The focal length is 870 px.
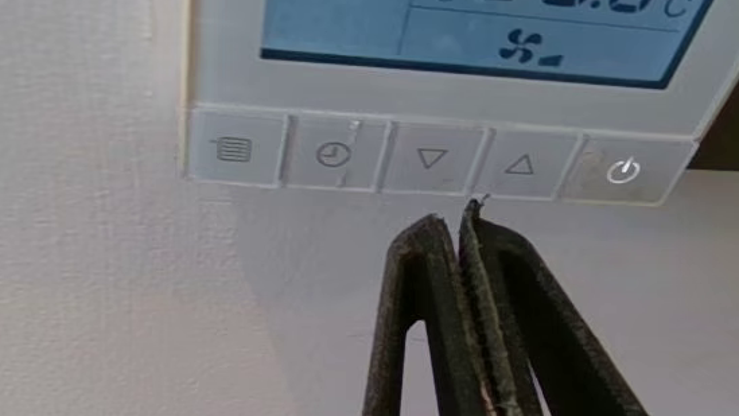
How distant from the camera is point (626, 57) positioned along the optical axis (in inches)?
5.13

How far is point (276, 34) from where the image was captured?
12.0 cm

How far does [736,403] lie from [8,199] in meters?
0.189

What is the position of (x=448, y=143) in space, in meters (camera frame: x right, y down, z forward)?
(0.012, -0.010, 0.137)

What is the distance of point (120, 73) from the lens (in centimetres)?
13.8

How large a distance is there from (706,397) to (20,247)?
0.567ft

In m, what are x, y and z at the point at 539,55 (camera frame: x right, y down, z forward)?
(0.024, -0.021, 0.128)

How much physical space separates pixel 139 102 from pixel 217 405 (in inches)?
3.28

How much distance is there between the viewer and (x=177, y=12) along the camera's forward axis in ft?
0.437

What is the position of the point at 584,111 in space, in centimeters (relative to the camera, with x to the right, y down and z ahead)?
(3.3, -1.4, 13.6)

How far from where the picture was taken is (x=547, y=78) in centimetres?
13.1

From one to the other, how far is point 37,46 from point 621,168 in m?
0.094

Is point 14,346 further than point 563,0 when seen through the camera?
Yes

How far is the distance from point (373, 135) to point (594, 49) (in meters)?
0.034

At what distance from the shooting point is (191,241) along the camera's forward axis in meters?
0.163

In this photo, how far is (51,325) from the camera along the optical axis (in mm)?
170

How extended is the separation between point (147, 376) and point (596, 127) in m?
0.108

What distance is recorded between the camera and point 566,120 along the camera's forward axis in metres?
0.136

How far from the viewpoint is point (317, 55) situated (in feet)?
0.403
